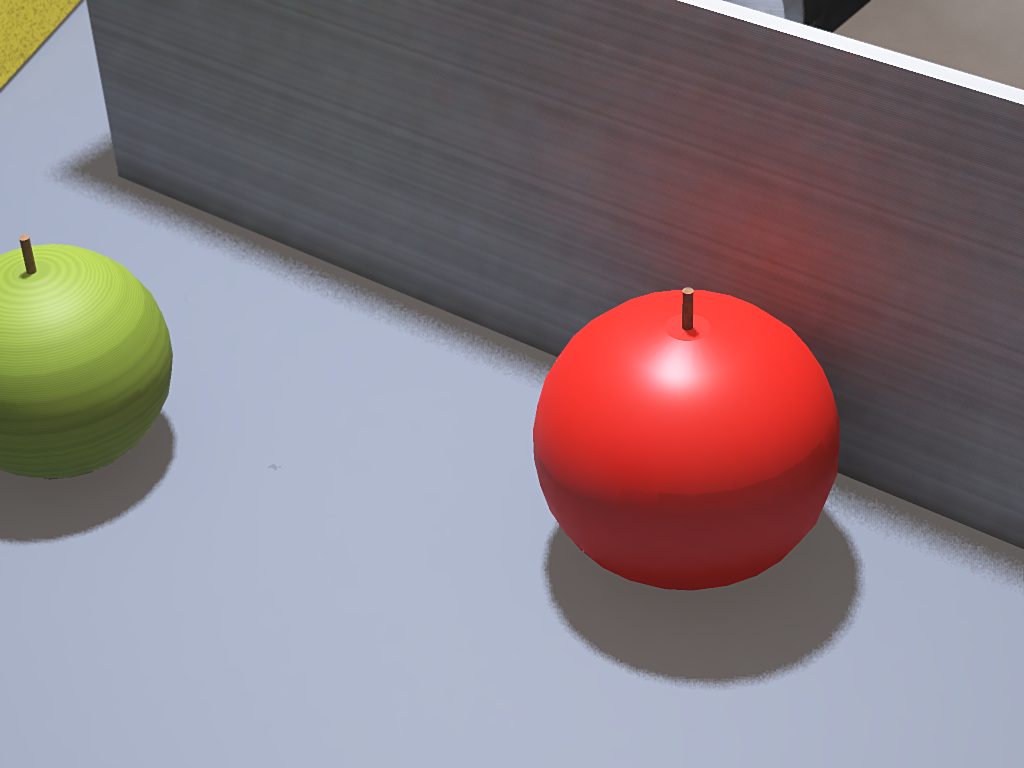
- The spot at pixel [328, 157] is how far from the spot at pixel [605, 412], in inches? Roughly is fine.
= 6
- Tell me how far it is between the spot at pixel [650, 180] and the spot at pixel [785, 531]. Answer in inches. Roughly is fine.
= 4
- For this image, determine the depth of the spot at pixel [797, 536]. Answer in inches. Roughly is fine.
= 19
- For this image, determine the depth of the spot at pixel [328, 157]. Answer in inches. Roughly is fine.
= 23
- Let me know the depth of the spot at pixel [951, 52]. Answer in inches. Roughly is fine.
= 27
